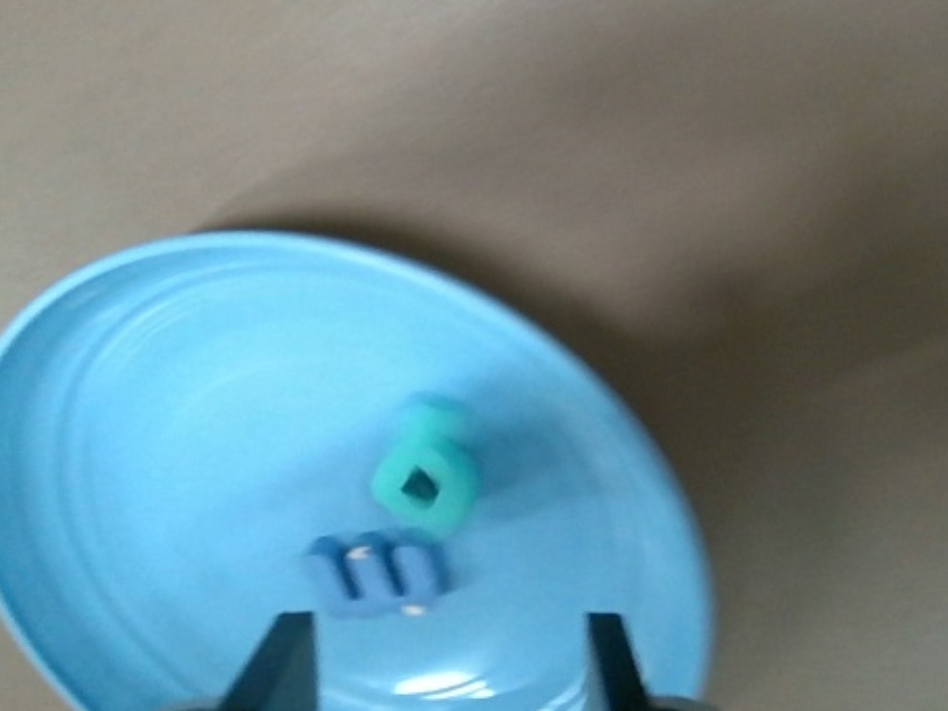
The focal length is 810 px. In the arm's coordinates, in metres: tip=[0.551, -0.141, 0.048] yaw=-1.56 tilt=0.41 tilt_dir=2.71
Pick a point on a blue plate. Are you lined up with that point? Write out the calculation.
Blue plate: at (181, 416)
Where the gripper would land: (491, 511)
Error right in the picture ~ -0.082 m
Error up in the picture ~ 0.021 m
Picture right, in the arm's axes = (cos(yaw), sin(yaw)) = (cos(-1.56), sin(-1.56)) = (0.011, -1.000)
Picture up, in the arm's axes = (-sin(yaw), cos(yaw)) = (1.000, 0.011)
Move = error right * picture right + error up * picture up = -0.082 * (0.011, -1.000) + 0.021 * (1.000, 0.011) = (0.020, 0.082) m
Goal = tip + move = (0.551, -0.141) + (0.020, 0.082) = (0.571, -0.059) m
Length of the move = sqrt(0.020**2 + 0.082**2) = 0.084 m
Lined up (within 0.02 m)? 0.084 >= 0.02, so no
